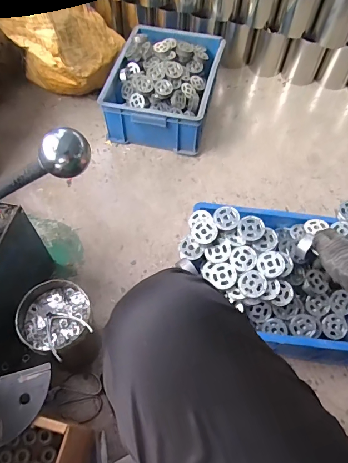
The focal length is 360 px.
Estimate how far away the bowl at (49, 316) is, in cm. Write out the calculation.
Edge pixels: (26, 345), (83, 290)
Real span: about 14.4 cm
Span in the image = sqrt((83 - 26)^2 + (345 - 290)^2) = 79 px
Depth = focal length * real span / span in the image = 360 * 14.4 / 79 = 65.6 cm
